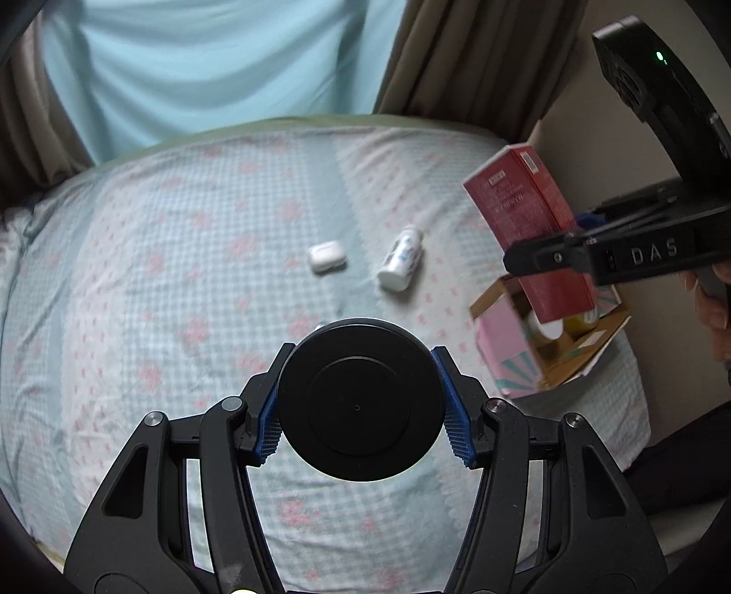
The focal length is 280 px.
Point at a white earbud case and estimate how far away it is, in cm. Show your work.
Position in the image: (327, 256)
Edges: (309, 262), (344, 250)
Apparent size = sqrt((344 - 309)**2 + (262 - 250)**2) = 37 px
Actual size ~ 5.9 cm
Depth = focal length * actual size / apparent size = 280 * 5.9 / 37 = 44.6 cm
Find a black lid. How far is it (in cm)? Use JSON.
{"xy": [361, 405], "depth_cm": 7.1}
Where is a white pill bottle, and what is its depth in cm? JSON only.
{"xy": [402, 265], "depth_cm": 40.9}
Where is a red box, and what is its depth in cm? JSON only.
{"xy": [526, 229], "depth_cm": 14.7}
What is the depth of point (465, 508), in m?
0.272
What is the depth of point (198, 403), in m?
0.301
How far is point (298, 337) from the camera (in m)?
0.376
